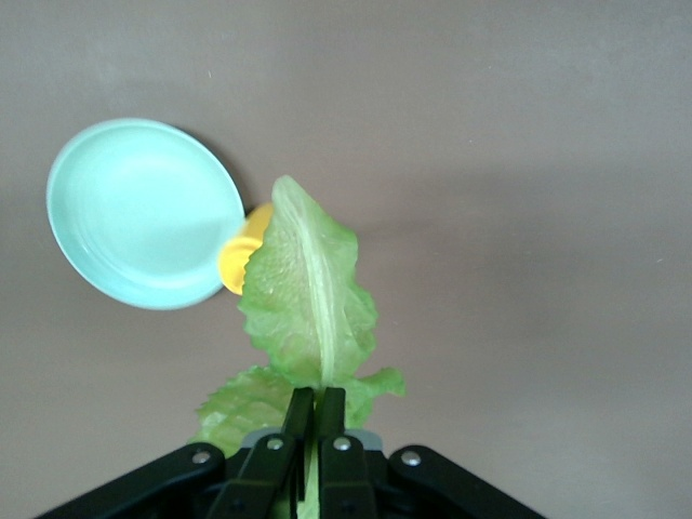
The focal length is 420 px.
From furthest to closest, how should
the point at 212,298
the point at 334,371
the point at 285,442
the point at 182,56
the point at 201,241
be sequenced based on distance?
the point at 212,298
the point at 201,241
the point at 182,56
the point at 334,371
the point at 285,442

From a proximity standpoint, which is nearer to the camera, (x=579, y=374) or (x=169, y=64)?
(x=169, y=64)

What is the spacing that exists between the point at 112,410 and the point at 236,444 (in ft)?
1.584

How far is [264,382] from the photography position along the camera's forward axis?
0.162 meters

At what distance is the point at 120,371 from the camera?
1.711ft

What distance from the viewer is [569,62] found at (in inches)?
16.37

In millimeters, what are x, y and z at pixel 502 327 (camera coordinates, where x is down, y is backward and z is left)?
(82, -519, -191)

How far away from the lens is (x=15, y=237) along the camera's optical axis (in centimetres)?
45.7

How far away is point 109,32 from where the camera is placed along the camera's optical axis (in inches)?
15.45

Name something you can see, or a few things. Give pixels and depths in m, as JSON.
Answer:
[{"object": "leaf", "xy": [308, 292], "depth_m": 0.152}]

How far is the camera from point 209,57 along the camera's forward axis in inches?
15.85

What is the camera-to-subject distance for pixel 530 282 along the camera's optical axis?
0.499 meters

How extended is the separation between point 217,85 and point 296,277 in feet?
1.092

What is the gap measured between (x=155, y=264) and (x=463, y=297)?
357mm

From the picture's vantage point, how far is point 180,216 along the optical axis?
447 millimetres

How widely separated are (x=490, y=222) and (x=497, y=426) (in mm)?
295

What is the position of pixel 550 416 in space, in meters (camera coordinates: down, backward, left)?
(0.214, -0.571, -0.278)

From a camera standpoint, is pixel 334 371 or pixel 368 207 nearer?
pixel 334 371
